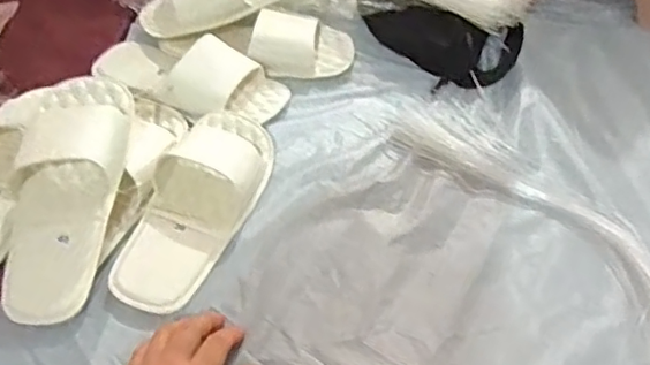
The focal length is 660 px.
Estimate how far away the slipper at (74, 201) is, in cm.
60.9
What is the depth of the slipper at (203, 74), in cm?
74.0
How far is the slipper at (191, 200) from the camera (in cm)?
64.1
